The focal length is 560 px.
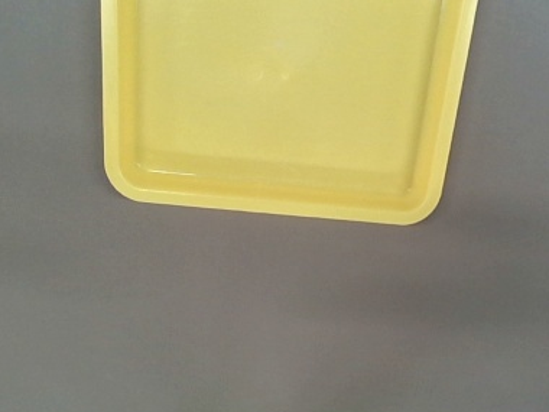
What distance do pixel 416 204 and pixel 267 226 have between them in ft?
0.516

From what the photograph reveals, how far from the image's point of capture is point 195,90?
56.0 cm

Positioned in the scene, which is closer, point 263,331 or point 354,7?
point 354,7

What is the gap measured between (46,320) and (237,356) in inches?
8.57

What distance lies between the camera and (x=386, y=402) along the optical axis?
661mm

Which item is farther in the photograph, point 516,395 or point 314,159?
point 516,395

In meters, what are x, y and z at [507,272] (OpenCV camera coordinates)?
(0.263, 0.075, 0.607)

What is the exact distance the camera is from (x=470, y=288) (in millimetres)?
614

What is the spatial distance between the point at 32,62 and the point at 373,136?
337mm

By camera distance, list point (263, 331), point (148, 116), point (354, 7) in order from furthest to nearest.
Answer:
1. point (263, 331)
2. point (148, 116)
3. point (354, 7)

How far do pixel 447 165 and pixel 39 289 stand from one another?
0.461 m

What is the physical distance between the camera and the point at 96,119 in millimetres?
572

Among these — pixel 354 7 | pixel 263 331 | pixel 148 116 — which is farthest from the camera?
pixel 263 331

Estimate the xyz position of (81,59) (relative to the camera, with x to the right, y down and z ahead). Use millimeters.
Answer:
(-182, -138, 557)

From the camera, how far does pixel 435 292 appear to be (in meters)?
0.617

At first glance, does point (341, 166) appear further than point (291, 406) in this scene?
No

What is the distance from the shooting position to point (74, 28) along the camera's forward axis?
1.799 ft

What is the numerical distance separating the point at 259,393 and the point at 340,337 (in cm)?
12.2

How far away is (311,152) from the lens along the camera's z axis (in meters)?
0.574

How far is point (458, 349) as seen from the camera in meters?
0.637

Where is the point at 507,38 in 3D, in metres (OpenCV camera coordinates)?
(0.227, -0.162, 0.536)

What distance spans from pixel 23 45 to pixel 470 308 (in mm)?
537

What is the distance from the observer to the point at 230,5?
0.537 m
